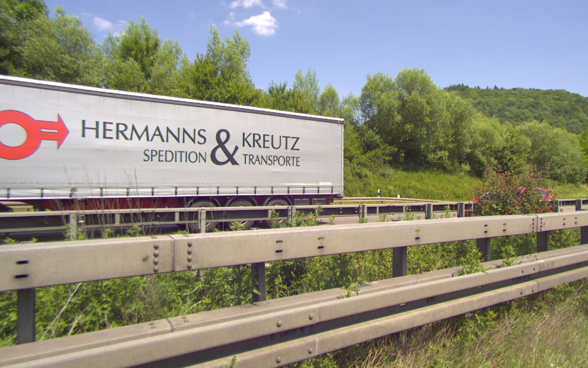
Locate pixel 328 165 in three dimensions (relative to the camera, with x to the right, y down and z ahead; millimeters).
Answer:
(1323, -666, 13243)

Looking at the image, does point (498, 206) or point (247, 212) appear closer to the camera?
point (247, 212)

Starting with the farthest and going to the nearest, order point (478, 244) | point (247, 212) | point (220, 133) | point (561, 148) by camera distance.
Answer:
point (561, 148), point (220, 133), point (247, 212), point (478, 244)

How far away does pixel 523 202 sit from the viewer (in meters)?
5.95

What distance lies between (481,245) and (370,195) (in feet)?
73.9

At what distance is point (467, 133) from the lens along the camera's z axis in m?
43.6

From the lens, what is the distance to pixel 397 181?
33054 mm

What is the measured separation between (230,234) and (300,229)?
6019 mm

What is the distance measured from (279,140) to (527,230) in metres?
8.97

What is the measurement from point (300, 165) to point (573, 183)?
67769 mm

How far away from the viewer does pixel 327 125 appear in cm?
1324

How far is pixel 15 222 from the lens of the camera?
3377 mm

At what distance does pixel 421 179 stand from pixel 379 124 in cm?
711

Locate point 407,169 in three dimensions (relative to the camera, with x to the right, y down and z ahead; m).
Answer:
(12.26, -1.53, 37.36)

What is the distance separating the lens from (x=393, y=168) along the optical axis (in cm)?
3620

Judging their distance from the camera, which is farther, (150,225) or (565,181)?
(565,181)

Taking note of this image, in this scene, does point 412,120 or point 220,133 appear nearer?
point 220,133

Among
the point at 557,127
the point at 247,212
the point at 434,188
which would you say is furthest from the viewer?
the point at 557,127

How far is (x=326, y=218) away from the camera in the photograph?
4649 mm

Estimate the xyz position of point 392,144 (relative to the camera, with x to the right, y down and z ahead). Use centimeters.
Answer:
(1042, -402, 3684)

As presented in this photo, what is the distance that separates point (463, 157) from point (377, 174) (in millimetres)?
17964

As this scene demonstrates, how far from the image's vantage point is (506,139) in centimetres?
4762

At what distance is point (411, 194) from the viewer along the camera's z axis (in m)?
32.4
